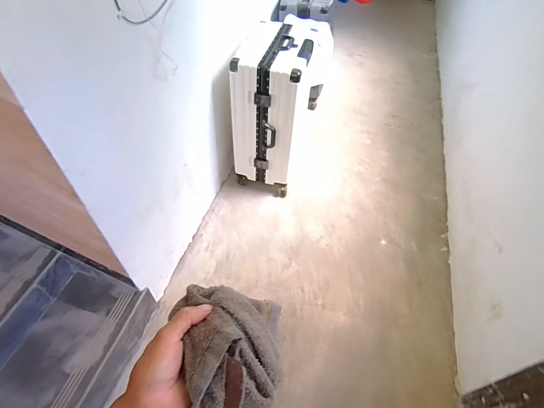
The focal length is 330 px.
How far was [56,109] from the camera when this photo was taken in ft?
2.269

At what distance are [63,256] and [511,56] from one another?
1958mm

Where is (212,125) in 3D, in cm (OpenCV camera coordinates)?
(-26.4, -34.6, 144.3)

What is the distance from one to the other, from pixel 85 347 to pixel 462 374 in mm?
1311

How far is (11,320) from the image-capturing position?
3.341ft

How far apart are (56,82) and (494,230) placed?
1.428m

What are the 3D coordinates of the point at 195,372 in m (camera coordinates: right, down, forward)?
(-0.072, 0.158, 0.307)

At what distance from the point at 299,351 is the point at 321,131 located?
1.314 m

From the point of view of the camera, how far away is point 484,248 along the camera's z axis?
1.263 meters

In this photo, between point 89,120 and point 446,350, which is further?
point 446,350

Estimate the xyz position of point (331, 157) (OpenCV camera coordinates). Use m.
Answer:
(0.350, -0.274, 1.933)

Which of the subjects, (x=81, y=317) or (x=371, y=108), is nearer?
(x=81, y=317)

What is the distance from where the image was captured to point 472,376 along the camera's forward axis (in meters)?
1.149

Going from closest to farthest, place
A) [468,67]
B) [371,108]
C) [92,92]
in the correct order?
1. [92,92]
2. [468,67]
3. [371,108]

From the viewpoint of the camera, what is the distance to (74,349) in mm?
1064

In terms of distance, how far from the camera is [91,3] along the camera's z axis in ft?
2.321

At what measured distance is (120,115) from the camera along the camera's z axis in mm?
871

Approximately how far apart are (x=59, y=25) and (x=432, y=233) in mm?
1626

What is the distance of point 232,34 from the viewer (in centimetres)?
138.4

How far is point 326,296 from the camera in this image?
4.592ft

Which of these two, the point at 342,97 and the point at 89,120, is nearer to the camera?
the point at 89,120

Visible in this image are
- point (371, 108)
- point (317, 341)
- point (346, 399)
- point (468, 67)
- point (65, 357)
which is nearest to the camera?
point (65, 357)

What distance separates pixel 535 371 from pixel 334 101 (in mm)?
1780
